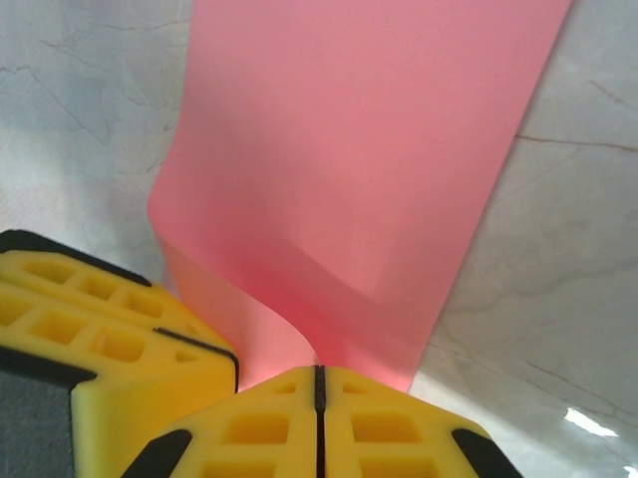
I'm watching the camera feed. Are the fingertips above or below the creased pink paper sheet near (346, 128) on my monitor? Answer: below
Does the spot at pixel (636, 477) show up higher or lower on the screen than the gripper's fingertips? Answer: lower
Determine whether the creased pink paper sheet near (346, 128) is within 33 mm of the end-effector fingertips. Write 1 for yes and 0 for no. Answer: 0
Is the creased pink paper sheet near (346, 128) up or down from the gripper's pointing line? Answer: up
